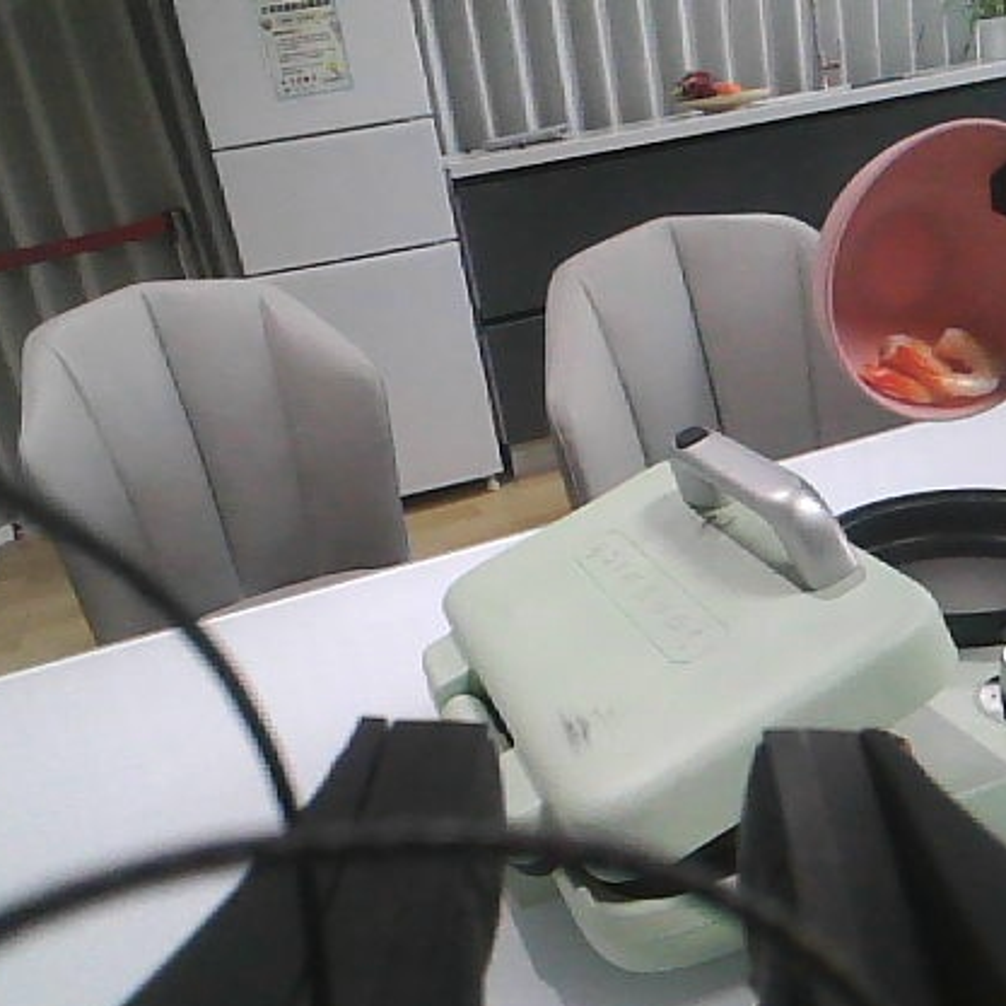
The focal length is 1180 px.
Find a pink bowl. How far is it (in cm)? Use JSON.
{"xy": [917, 254], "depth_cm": 57.4}
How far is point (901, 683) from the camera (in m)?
0.431
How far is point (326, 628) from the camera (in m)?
0.846
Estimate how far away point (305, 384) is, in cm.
169.8
